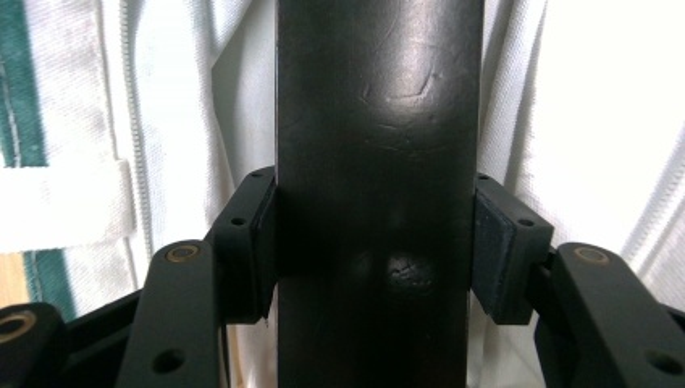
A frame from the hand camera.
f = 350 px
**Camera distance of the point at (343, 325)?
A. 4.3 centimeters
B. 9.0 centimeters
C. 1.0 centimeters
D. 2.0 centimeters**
B

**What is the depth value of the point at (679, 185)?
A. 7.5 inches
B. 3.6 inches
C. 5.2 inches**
B

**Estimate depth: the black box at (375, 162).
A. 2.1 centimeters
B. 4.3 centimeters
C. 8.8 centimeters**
C

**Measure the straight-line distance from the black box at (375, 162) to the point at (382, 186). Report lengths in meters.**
0.006 meters

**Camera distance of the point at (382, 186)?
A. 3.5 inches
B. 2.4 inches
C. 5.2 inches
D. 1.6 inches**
A

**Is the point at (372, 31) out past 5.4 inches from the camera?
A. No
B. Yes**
A

